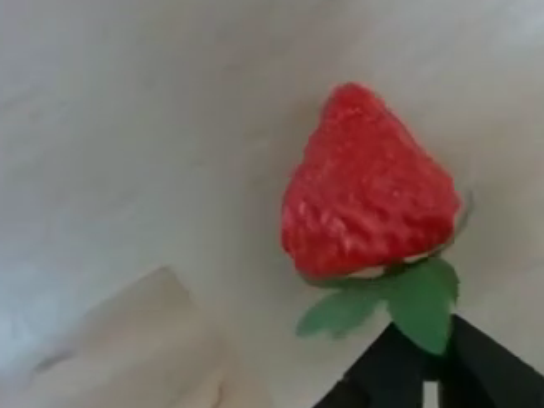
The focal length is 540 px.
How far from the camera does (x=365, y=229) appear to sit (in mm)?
99

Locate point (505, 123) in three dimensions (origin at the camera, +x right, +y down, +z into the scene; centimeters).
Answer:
(5.6, -2.0, 12.2)

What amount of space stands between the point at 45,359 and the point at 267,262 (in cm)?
5.8

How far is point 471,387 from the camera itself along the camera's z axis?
0.232ft

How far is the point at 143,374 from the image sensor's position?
0.461ft

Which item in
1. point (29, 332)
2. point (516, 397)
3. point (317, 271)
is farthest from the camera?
point (29, 332)

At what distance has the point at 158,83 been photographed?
0.402 ft

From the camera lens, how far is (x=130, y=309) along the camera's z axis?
13.6 cm

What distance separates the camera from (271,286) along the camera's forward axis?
0.134m

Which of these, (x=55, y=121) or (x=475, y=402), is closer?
(x=475, y=402)

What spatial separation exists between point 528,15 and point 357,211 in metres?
0.064

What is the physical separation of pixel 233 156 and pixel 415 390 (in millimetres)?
73

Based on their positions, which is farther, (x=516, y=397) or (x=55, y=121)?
(x=55, y=121)

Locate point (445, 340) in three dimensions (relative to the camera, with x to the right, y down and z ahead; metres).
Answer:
(0.030, 0.024, 0.088)

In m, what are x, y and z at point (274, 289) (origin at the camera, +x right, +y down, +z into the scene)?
(0.001, 0.021, 0.134)

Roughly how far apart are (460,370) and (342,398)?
0.87 inches

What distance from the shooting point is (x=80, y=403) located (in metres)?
0.143

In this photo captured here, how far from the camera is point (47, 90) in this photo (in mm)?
123

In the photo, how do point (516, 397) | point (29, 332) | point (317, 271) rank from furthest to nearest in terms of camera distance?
point (29, 332) > point (317, 271) > point (516, 397)

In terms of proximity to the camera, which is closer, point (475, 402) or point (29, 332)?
point (475, 402)

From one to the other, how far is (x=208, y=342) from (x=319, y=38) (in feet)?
0.254

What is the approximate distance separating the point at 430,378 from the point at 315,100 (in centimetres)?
6.5

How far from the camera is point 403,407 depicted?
2.50 inches
